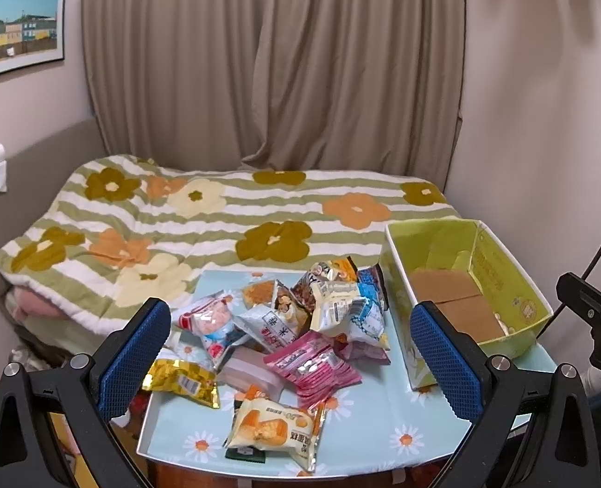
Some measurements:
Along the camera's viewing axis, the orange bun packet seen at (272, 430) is 295 mm out.
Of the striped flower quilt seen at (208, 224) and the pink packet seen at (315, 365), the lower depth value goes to the pink packet.
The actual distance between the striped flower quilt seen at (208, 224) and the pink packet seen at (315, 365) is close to 860 mm.
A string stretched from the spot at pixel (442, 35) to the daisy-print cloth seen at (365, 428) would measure 1731 mm.
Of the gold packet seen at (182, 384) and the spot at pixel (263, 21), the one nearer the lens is the gold packet seen at (182, 384).
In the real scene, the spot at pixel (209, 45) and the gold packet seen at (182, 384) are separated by 1537 mm, point to point.
